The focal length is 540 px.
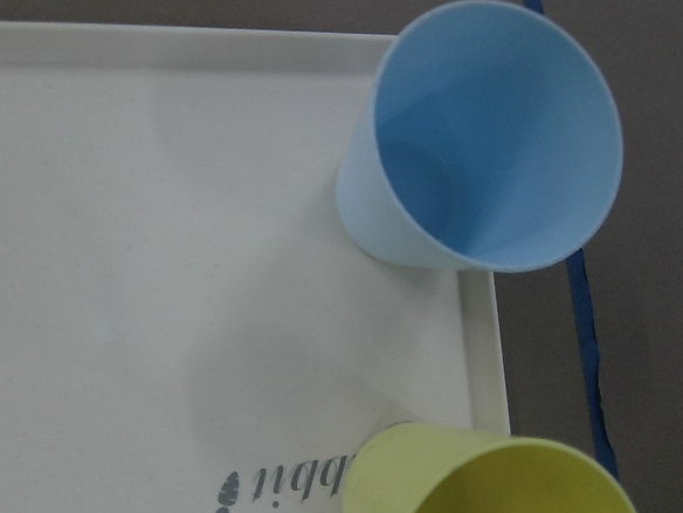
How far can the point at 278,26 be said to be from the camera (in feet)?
0.749

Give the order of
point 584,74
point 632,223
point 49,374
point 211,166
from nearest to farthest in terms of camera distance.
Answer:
point 584,74 → point 49,374 → point 211,166 → point 632,223

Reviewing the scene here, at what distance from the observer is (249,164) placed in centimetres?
21.4

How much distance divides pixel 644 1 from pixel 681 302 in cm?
15.1

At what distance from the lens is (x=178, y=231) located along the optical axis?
205 mm

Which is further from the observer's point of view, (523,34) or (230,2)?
(230,2)

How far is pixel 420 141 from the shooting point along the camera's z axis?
8.65 inches

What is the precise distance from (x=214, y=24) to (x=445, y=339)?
15.8 cm

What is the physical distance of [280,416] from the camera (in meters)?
0.204

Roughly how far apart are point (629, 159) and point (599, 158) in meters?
0.121

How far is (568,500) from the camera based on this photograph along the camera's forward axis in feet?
0.525

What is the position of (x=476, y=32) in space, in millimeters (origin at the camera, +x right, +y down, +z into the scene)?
(40, -66, 161)

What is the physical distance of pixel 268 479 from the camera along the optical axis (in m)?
0.200

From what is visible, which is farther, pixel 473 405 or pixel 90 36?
pixel 473 405

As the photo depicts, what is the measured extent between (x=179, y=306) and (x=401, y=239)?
0.092m

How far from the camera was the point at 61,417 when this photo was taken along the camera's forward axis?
0.187 meters

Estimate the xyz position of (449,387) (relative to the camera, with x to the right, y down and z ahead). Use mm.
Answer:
(44, 53, 219)

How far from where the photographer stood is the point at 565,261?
246 mm

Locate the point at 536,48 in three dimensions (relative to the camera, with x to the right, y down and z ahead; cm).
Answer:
(5.8, -6.1, 16.2)

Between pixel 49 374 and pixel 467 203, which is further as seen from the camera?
pixel 467 203

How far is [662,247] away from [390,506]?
7.60 inches

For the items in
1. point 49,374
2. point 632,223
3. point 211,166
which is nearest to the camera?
point 49,374

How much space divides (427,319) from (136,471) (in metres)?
0.123
